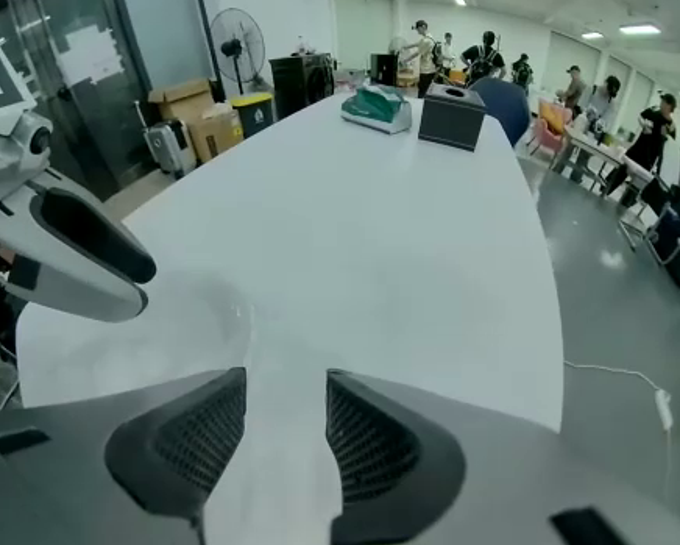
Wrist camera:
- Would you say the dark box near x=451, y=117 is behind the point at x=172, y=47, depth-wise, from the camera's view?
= No.
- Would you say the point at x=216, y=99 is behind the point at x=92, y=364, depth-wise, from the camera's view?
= Yes.
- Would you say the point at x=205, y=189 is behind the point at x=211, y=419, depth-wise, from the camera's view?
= Yes.
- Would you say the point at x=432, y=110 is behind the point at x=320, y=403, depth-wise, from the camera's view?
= Yes.
